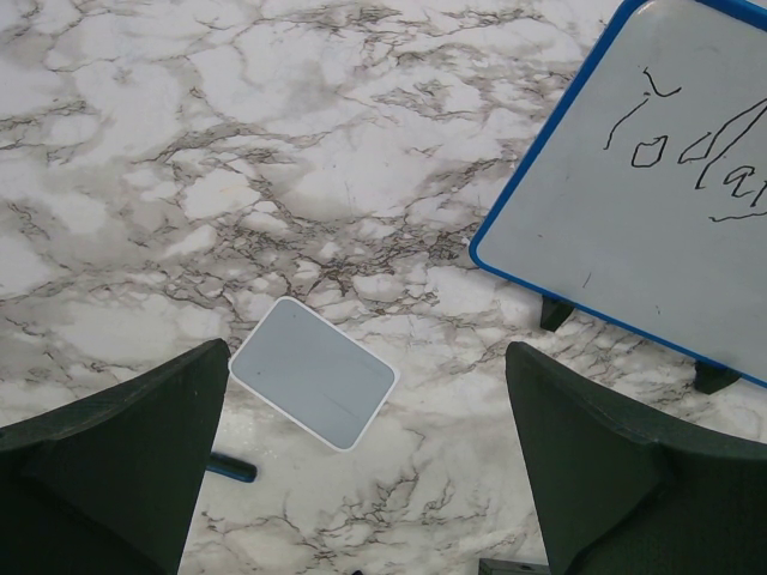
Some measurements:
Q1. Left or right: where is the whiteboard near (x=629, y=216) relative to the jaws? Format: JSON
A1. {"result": "right"}

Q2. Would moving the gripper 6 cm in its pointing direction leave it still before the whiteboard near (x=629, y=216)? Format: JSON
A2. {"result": true}

